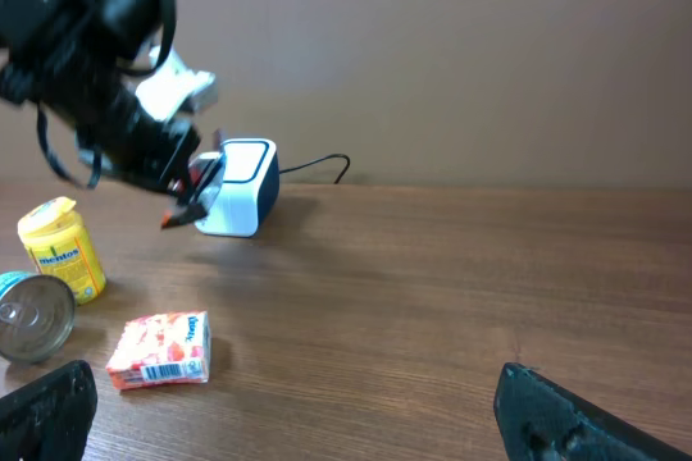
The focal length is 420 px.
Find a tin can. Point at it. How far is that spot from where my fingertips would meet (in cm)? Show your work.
Where the fingertips would meet: pixel (295, 381), depth ~ 9.5 cm
Tin can: pixel (22, 314), depth ~ 33.7 cm
Forward = object depth - fingertip depth = 33.7 - 9.5 = 24.2 cm
Right of the fingertips ~ -22.4 cm
Down from the fingertips ~ 3.5 cm
Total distance = sqrt(forward**2 + right**2 + down**2) = sqrt(24.2**2 + (-22.4)**2 + 3.5**2) = 33.2 cm
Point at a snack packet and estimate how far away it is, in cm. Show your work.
Location: (160, 348)
Edge pixels: (113, 354), (210, 345)
Size in the image = sqrt((210 - 113)**2 + (354 - 345)**2) = 97 px
Real size ~ 7.3 cm
Distance from the camera = focal length * real size / size in the image = 420 * 7.3 / 97 = 31.6 cm
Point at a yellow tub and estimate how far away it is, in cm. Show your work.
Location: (60, 250)
Edge pixels: (41, 205), (85, 302)
Size in the image = sqrt((85 - 41)**2 + (302 - 205)**2) = 107 px
Real size ~ 10.3 cm
Distance from the camera = focal length * real size / size in the image = 420 * 10.3 / 107 = 40.4 cm
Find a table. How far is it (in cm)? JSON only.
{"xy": [467, 295], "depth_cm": 38.2}
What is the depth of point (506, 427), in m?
0.090
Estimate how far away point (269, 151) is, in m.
0.539
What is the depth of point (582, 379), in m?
0.290
